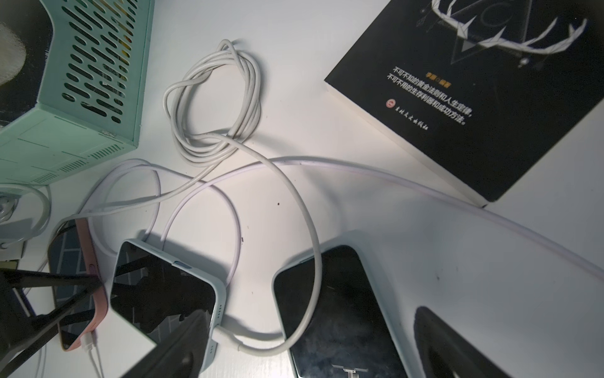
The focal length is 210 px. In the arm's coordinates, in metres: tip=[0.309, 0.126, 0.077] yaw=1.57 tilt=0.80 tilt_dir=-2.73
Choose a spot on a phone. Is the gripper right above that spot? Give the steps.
Phone: at (160, 289)
Where the gripper would land: (337, 295)
Error right in the image ≈ -0.170 m
Error up in the image ≈ -0.004 m
Image right, in the arm's axes = (cos(yaw), sin(yaw)) = (cos(1.57), sin(1.57)) = (0.001, 1.000)
Image up, in the arm's axes = (-sin(yaw), cos(yaw)) = (-1.000, 0.001)
Move = error right × image right + error up × image up = -0.170 × (0.001, 1.000) + (-0.004) × (-1.000, 0.001) = (0.004, -0.170) m
Target = tip + move = (0.309, 0.126) + (0.004, -0.170) = (0.313, -0.044) m
Distance to move = √(0.004² + (-0.170)²) = 0.170 m
Lined up (within 0.02 m)? 0.170 ≥ 0.02, so no
